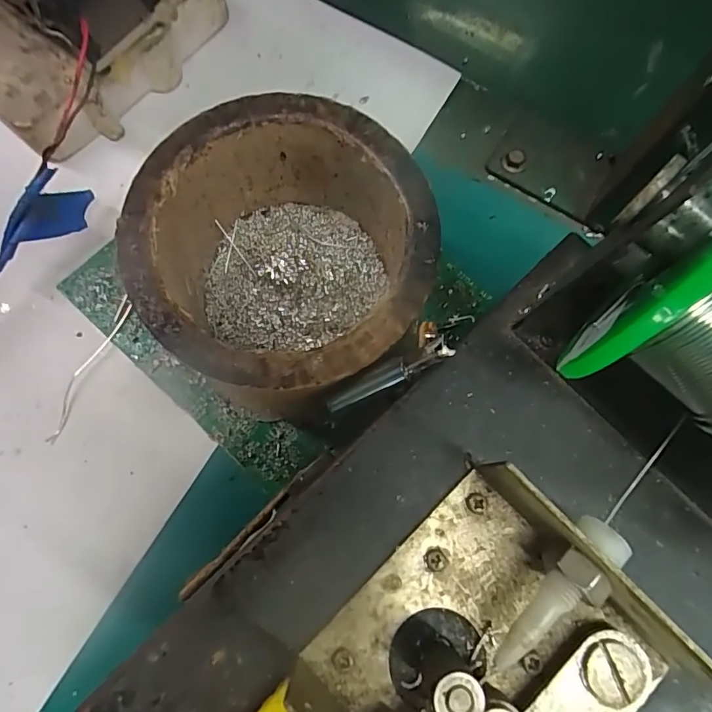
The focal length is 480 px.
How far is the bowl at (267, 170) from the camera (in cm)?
17.2
